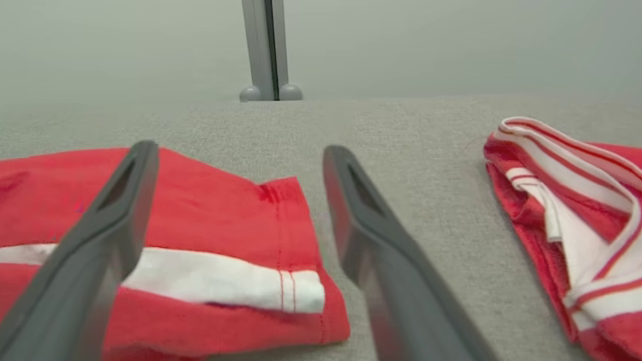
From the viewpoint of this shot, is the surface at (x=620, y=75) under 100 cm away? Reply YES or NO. YES
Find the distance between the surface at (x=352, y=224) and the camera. The camera is 8.6 cm from the surface at (x=352, y=224).
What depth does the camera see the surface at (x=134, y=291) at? The depth is 17.3 cm.
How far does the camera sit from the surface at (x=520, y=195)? Estimated at 28.2 cm.
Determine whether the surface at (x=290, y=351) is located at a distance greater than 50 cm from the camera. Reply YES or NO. NO
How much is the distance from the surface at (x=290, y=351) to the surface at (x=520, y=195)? ~17.0 cm
